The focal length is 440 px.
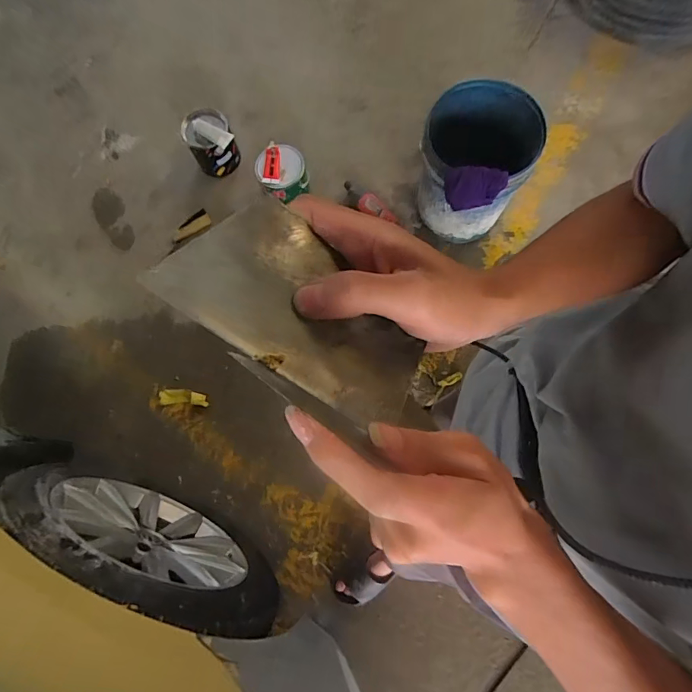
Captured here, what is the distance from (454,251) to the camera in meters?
1.479

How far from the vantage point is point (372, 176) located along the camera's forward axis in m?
1.579

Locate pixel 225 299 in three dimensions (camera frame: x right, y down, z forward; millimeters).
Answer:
(-54, -21, 196)

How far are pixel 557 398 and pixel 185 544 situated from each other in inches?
38.38

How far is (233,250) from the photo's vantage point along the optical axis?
20.2 centimetres

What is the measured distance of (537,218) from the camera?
1.532m

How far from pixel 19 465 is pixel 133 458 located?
1.510ft

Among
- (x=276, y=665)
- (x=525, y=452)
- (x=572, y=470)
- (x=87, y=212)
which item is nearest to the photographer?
(x=572, y=470)

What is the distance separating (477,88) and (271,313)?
1263 mm

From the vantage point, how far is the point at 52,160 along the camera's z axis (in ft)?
5.107

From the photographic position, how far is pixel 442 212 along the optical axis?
132.6 cm

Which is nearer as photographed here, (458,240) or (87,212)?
(458,240)

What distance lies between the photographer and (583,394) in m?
0.353

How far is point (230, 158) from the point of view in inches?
60.97

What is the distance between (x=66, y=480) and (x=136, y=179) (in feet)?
3.890

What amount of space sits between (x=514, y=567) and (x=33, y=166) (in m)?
1.919

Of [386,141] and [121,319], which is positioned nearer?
[121,319]

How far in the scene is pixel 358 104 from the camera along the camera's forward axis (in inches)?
62.30

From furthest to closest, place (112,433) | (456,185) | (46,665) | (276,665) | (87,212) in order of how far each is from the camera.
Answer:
1. (87,212)
2. (112,433)
3. (456,185)
4. (276,665)
5. (46,665)

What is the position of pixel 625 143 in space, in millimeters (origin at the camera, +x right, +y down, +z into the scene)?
(1014, -736, 1623)

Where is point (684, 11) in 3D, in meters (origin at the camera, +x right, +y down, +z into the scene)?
(1.128, -1.113, 1.498)

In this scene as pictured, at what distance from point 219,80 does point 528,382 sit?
1830 mm

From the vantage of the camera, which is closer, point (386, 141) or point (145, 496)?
point (145, 496)
